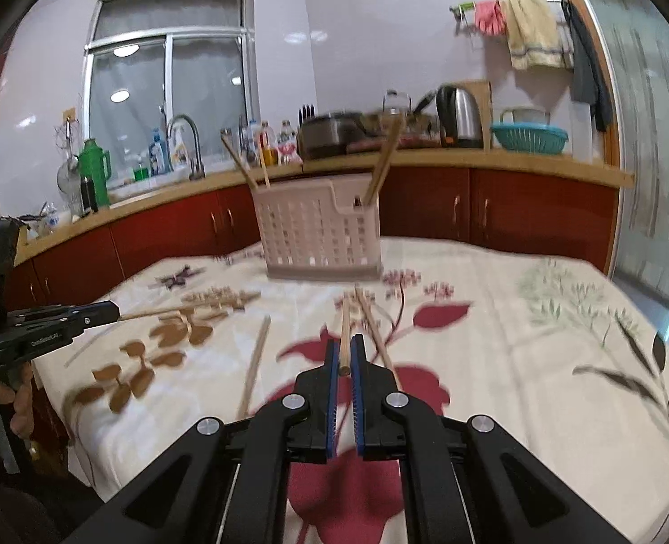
distance camera the surface at (113, 353)
Answer in inches. Round it. Digits only.
11
How far back from the lens is the surface at (571, 274) (inches)? Round it. Digits only.
13
what is distance of the surface at (561, 168) to the camera
Answer in inches. Round it. Digits only.
16
The surface at (309, 142) is how far from the camera (inches)? Round it. Digits only.
46
How far is the surface at (571, 274) from the surface at (113, 353) (inches)? Round it. Digits only.
28
Depth estimate for the surface at (310, 187), please. Answer in inches. Round it. Digits only.
14
